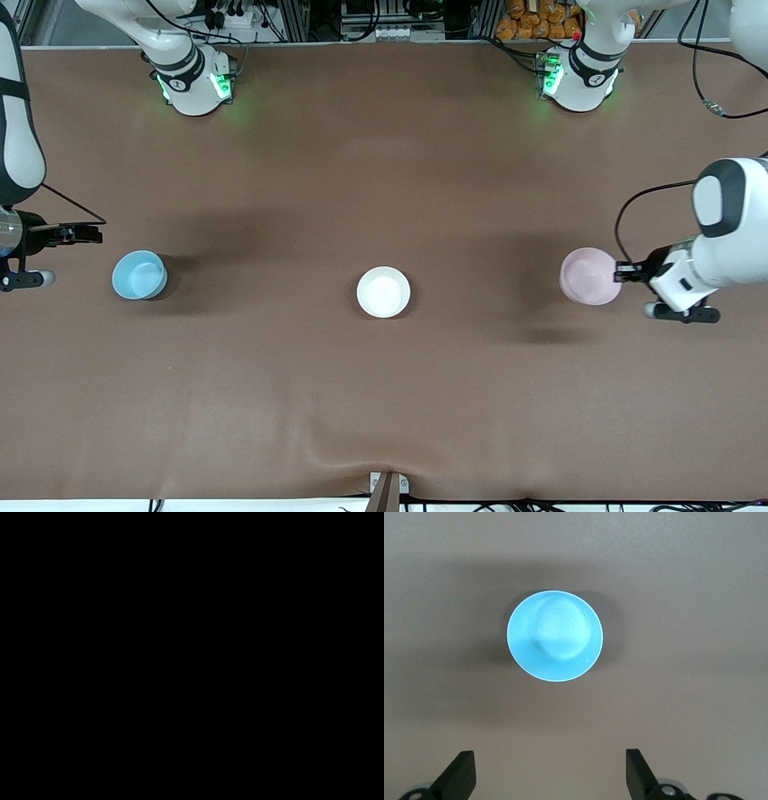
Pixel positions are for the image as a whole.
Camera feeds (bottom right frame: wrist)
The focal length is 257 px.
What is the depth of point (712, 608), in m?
0.340
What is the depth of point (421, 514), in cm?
31.2
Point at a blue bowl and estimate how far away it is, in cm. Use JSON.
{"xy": [555, 635], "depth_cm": 36.5}
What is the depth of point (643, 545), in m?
0.314
